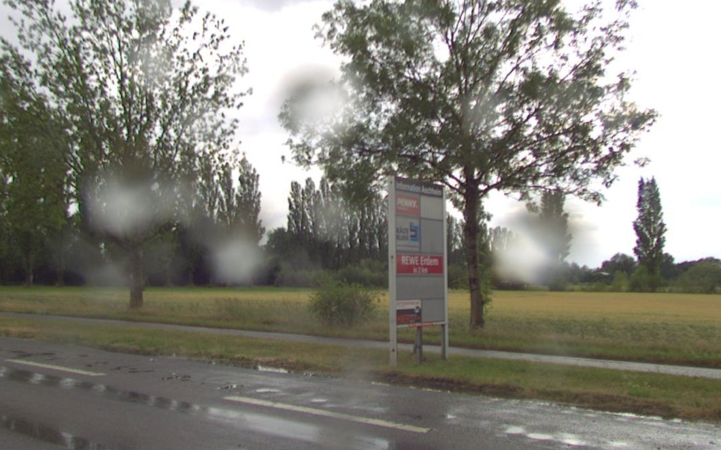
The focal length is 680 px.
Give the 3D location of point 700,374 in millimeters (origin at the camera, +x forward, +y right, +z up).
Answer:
(11466, 5459, -2357)

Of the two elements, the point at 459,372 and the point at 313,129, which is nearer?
the point at 459,372

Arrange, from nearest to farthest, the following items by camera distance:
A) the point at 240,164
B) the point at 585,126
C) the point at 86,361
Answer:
the point at 86,361
the point at 585,126
the point at 240,164

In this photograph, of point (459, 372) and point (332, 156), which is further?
point (332, 156)

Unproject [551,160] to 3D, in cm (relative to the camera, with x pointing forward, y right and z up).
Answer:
(1773, 476, 157)

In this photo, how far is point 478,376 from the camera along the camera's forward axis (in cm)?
1090

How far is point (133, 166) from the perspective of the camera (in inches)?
1109

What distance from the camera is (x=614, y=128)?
17.0 metres

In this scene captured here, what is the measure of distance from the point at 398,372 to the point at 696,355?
701 centimetres

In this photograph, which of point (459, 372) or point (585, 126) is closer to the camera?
point (459, 372)

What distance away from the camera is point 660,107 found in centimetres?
1639

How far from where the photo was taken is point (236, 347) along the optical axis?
1551 cm

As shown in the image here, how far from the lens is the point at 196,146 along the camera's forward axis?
28.0 meters

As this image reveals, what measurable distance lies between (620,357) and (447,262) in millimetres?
4721

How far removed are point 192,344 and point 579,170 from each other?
1144 cm

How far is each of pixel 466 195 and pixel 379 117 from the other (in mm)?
3175

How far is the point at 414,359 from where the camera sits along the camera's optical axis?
43.2ft

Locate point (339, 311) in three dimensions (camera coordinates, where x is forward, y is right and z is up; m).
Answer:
(21.37, -0.68, -2.67)

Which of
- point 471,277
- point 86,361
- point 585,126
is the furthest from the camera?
point 471,277

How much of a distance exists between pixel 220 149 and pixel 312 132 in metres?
15.3

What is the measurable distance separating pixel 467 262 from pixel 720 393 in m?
9.72

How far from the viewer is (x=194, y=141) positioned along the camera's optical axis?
26.3m

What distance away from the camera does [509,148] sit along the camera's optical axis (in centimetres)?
1656
